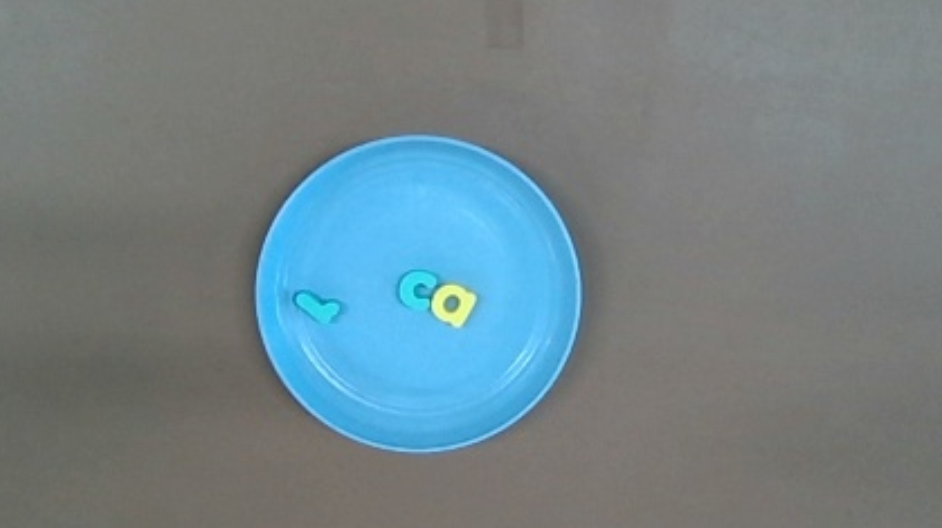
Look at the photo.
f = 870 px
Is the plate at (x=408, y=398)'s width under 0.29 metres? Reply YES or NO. YES
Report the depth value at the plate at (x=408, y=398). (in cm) approximately 56.0 centimetres
